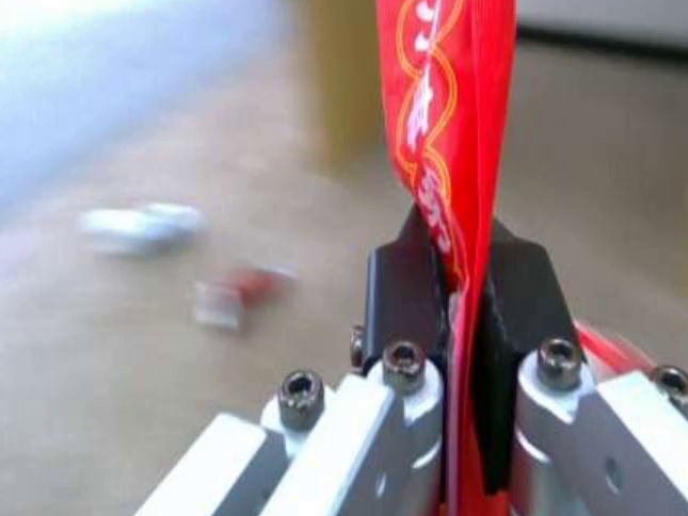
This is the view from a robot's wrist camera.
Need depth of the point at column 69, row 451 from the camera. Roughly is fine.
750 mm
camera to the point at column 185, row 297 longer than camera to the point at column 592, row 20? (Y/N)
N
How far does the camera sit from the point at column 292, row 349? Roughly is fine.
795 mm
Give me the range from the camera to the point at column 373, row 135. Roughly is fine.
1016 mm
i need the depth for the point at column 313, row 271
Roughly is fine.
913 mm
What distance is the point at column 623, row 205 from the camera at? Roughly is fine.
868 mm
